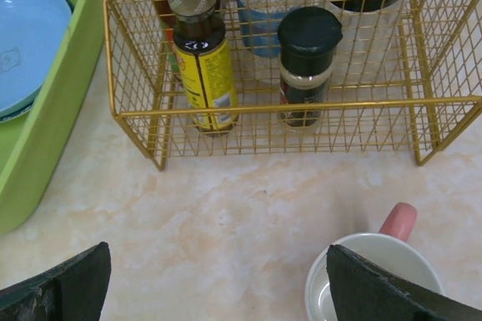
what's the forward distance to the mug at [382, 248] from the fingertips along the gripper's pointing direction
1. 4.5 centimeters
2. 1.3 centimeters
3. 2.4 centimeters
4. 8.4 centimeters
1
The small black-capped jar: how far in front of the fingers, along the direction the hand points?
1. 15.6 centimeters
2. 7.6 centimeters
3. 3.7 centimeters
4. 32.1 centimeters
1
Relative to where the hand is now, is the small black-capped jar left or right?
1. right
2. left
1
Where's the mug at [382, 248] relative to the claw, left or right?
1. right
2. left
1
